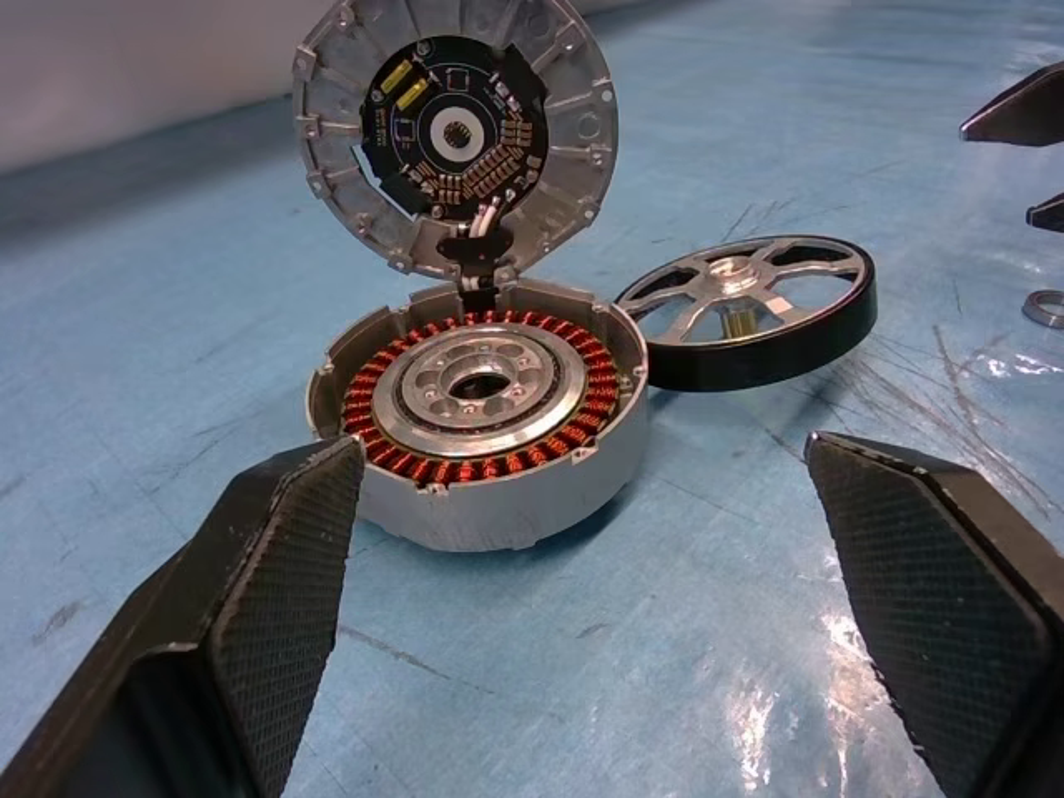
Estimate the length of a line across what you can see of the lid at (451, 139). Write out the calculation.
Real size ≈ 8.4 cm
Endpoints: (301, 139), (615, 139)
Size in pixels = 615 - 301 = 314 px
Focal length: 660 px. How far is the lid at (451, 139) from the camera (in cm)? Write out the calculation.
Distance from the camera = focal length × real size / size in pixels = 660 × 8.4 / 314 = 17.7 cm
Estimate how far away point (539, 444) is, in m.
0.16
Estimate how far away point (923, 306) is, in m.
0.24
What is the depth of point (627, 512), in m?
0.18
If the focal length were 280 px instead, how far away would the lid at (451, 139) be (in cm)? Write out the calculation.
Distance from the camera = focal length × real size / size in pixels = 280 × 8.4 / 314 = 7.5 cm
